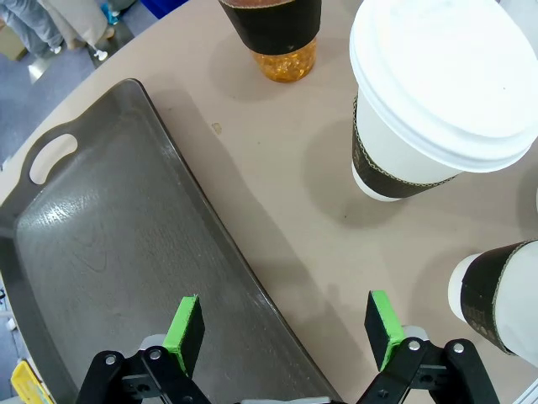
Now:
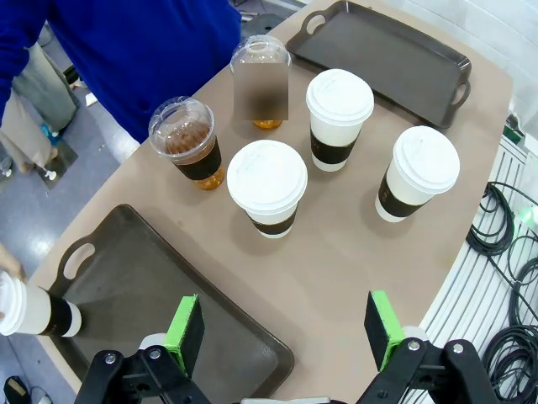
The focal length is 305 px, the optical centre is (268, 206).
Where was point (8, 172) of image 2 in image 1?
[57, 49]
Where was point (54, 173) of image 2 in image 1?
[105, 54]
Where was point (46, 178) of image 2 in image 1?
[95, 57]
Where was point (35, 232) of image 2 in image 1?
hidden
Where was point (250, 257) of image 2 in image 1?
[327, 221]
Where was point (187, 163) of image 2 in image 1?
[250, 7]
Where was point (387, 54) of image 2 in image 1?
out of view
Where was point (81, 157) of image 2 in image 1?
[137, 40]
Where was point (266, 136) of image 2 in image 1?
hidden
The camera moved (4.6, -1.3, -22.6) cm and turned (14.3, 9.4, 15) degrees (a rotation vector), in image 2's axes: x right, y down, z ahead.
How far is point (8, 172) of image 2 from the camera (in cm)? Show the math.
Match in image 1: (57, 49)
Lens distortion: too large to triangulate
Depth ≈ 162.8 cm
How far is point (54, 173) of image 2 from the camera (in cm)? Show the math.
Match in image 1: (105, 54)
Lens distortion: too large to triangulate
Depth ≈ 159.1 cm
